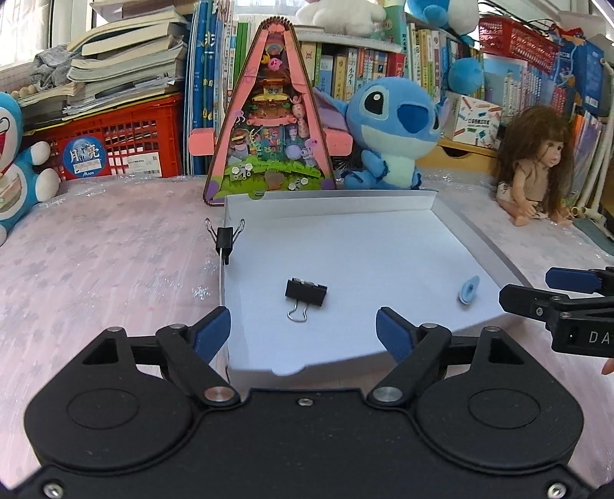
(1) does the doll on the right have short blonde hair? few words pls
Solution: no, long and brown
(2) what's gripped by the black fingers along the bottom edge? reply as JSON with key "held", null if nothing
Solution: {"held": null}
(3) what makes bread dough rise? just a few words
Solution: gas from the yeast
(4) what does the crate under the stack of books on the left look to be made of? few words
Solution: plastic
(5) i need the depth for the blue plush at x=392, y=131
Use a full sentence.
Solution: Along the camera's viewing axis, the blue plush at x=392, y=131 is 34.9 cm out.
